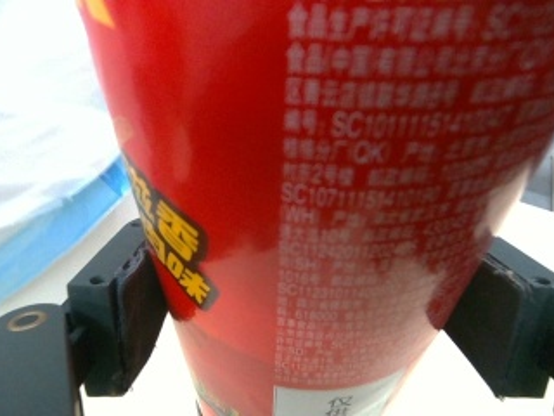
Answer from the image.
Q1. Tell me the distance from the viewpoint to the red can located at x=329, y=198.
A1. 1.8 in.

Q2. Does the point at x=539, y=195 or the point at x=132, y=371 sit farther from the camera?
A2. The point at x=539, y=195.

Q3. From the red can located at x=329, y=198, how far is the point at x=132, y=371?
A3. 2.2 in.

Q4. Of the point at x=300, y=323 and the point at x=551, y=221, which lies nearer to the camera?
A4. The point at x=300, y=323.

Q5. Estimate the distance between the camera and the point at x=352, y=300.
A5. 2.2 in.

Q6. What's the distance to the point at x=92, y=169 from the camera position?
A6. 6.5 in.

